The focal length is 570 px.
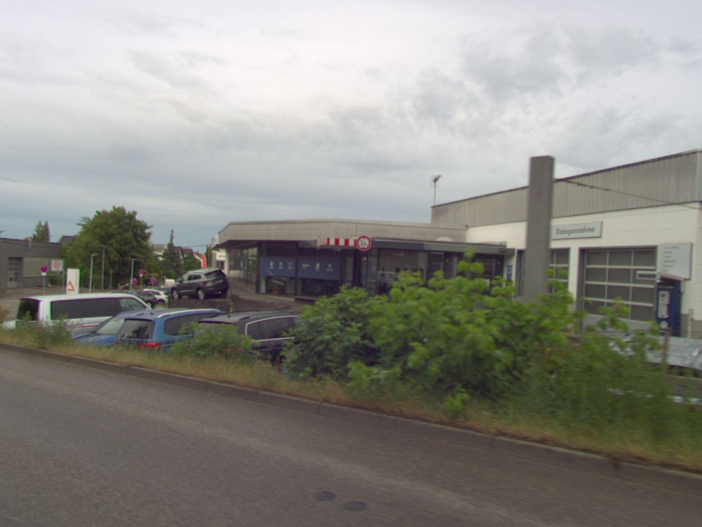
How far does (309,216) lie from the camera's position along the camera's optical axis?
28097 millimetres

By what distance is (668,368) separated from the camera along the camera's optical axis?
20.0ft

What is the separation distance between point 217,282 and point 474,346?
27.6 m

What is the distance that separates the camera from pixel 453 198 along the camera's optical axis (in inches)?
1188

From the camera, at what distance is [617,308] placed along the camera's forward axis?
6290 mm

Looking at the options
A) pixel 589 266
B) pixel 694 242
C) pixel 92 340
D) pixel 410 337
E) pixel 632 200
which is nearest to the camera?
pixel 410 337

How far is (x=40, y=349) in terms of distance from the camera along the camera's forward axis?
10665 mm

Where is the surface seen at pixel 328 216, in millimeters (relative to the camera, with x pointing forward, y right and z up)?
(27327, -1099, 2180)

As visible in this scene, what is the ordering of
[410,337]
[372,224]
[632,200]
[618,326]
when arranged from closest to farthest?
[618,326]
[410,337]
[632,200]
[372,224]

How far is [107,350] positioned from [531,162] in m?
7.42

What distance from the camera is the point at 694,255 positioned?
53.1 feet

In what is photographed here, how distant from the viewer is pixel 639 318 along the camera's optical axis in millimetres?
6295

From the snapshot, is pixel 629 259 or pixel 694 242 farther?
pixel 629 259

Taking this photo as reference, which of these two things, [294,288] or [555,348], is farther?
[294,288]

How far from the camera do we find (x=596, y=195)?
2000 centimetres

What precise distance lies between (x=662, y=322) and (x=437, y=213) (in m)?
26.1

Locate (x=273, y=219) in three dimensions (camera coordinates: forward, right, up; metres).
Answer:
(30.00, -4.14, 2.28)

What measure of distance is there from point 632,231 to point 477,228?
9.96 metres

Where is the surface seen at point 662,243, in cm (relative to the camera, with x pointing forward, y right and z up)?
(1717, 910, 55)

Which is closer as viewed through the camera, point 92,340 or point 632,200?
point 92,340

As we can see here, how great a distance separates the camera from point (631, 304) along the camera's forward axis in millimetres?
6375

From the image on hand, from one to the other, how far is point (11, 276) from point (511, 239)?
61.8 metres

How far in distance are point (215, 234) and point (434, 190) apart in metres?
23.0
